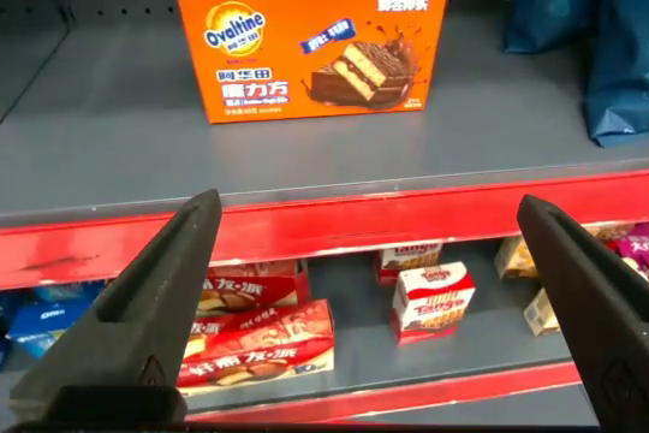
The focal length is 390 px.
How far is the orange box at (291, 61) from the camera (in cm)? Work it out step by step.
Actual size ~ 17.4 cm
Edges: (192, 61), (433, 61)
Size in the image = 433 - 192 = 241 px
Distance = focal length * actual size / size in the image = 390 * 17.4 / 241 = 28.2 cm
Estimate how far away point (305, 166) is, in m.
0.28
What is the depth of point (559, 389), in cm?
61.8
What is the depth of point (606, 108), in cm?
30.2
